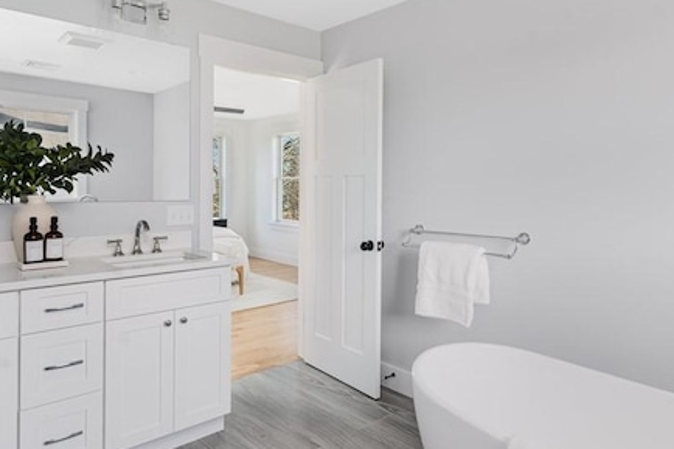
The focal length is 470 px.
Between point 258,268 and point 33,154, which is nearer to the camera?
point 33,154

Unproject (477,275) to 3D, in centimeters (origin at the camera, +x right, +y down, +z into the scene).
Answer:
(72, 25, 243)

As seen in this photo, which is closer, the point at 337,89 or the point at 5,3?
the point at 5,3

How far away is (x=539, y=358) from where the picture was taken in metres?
2.11

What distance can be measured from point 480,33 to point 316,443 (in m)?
2.32

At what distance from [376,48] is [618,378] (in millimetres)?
2270

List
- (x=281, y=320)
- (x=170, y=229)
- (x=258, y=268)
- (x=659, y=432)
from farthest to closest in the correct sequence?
(x=258, y=268)
(x=281, y=320)
(x=170, y=229)
(x=659, y=432)

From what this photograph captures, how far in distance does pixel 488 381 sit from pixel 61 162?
2.27 meters

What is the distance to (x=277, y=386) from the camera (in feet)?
10.5

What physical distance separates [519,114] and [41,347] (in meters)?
2.40

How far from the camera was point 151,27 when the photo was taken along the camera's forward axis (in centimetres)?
258

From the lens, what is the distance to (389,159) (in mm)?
3042

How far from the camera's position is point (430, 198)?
2.80 meters

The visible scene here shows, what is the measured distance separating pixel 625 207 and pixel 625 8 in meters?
0.86

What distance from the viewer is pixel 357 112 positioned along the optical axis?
2.93m

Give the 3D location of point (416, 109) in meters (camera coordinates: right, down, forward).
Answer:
(0.49, -0.71, 2.85)

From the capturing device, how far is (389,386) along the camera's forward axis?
3.12 m

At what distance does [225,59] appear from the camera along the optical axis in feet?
9.50

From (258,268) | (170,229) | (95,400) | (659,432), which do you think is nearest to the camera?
(659,432)

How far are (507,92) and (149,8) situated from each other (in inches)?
78.6

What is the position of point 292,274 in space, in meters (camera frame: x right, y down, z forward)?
(-0.62, 0.68, 6.77)

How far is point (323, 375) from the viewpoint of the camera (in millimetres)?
3352
